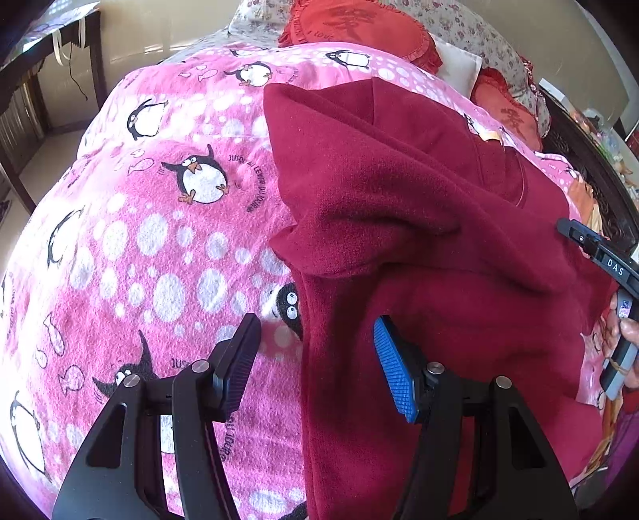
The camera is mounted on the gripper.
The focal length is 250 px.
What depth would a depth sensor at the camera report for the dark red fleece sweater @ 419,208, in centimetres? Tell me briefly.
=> I'd estimate 11.1 cm.
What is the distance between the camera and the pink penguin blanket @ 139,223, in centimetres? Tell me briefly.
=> Looks like 11.3 cm.
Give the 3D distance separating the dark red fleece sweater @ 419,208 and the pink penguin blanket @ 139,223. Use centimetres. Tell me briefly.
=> approx 15.1 cm
